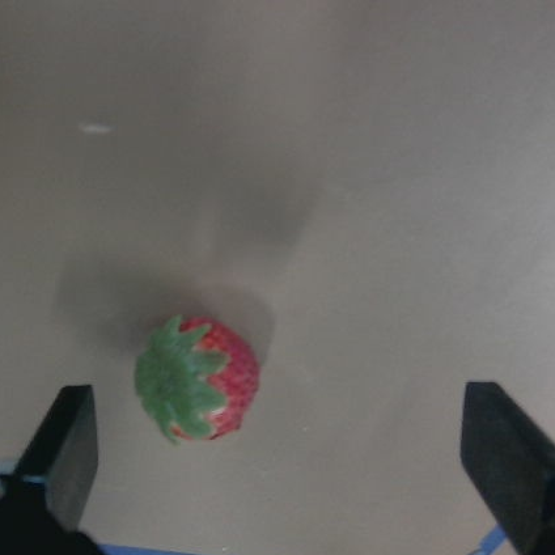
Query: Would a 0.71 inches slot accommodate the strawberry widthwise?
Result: no
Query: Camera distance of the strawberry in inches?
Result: 6 inches
